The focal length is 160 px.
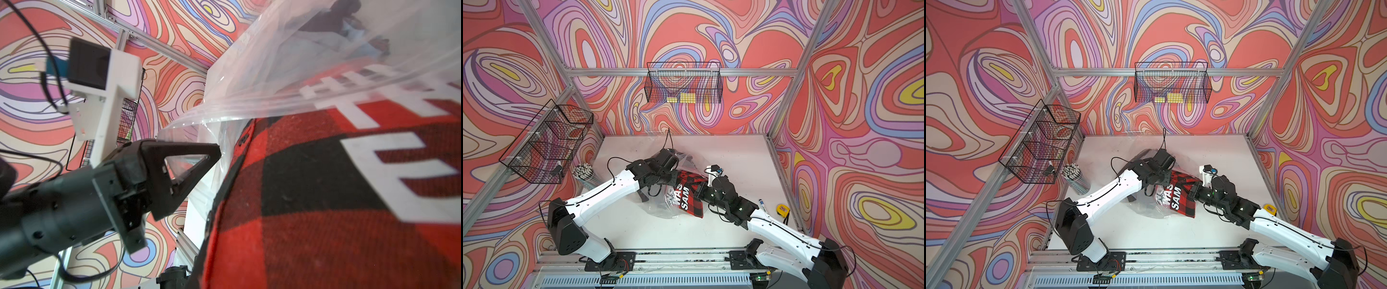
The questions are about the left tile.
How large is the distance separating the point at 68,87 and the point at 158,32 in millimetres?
717

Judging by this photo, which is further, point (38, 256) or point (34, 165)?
point (34, 165)

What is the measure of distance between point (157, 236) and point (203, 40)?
78.3 centimetres

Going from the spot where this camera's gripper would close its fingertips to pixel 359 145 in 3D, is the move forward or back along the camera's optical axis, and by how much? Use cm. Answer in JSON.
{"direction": "back", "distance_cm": 3.5}

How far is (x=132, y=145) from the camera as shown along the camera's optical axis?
14.5 cm

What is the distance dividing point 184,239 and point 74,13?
0.89 metres

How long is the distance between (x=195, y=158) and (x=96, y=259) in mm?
650

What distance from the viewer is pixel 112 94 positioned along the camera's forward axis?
0.419 ft

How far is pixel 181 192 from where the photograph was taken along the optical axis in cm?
16.7

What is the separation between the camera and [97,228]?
0.441 ft

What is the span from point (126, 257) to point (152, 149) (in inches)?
26.06

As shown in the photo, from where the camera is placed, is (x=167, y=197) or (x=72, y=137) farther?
(x=72, y=137)

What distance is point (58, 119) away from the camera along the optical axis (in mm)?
539

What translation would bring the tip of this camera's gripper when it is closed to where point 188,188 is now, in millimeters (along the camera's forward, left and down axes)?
(78, 38, -6)

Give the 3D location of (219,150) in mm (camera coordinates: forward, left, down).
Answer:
(195, 5, 7)

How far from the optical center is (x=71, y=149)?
0.55 metres

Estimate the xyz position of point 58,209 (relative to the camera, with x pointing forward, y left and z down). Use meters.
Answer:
(0.124, 0.126, 0.046)

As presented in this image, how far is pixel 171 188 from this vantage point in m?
0.16

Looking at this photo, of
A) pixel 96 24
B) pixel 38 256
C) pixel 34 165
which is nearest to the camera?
pixel 38 256

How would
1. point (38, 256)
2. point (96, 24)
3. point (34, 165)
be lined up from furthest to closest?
point (96, 24) → point (34, 165) → point (38, 256)

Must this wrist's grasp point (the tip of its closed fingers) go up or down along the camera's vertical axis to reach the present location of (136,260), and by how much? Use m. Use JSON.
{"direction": "down", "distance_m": 0.361}

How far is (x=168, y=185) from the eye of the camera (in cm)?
15.9

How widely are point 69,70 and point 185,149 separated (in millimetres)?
104

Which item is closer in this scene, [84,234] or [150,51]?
[84,234]

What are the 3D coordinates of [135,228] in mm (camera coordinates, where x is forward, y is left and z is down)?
(124, 68, 60)

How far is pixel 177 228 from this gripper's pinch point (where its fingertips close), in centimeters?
71.0

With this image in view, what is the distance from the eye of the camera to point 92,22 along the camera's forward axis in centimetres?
61.4
